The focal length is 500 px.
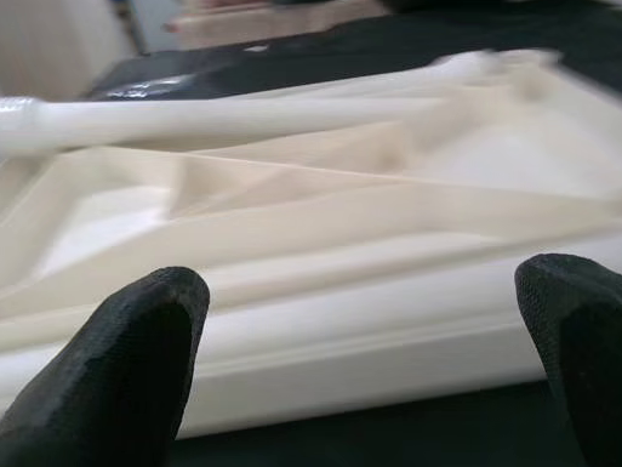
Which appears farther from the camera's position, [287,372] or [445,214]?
[445,214]

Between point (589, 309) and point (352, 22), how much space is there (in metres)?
0.866

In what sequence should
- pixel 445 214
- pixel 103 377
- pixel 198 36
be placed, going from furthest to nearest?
pixel 198 36 → pixel 445 214 → pixel 103 377

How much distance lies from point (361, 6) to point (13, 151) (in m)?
0.895

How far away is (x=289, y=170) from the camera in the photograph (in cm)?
31.4

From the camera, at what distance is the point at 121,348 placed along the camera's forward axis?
69 millimetres

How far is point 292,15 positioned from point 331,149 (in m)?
0.878

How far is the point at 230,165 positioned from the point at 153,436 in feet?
0.920

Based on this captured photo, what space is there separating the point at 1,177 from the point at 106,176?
76 millimetres

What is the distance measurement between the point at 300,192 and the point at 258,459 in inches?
6.29

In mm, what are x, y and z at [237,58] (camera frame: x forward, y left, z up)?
(779, 116, 274)

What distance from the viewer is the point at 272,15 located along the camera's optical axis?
43.86 inches

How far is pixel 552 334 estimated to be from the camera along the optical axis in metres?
0.085

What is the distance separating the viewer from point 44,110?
1.324 ft

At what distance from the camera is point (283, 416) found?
200mm

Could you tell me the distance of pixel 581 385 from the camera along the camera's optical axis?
7.7 cm

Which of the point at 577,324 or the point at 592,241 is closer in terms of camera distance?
the point at 577,324

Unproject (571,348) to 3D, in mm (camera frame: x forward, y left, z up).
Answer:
(80, -43, -19)

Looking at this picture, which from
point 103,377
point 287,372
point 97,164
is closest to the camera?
point 103,377

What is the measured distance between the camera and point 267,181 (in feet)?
1.013

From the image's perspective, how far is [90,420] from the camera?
62 mm

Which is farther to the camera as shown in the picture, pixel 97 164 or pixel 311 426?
pixel 97 164

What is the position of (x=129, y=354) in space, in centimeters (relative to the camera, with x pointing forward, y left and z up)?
(7.0, 2.5, -1.7)
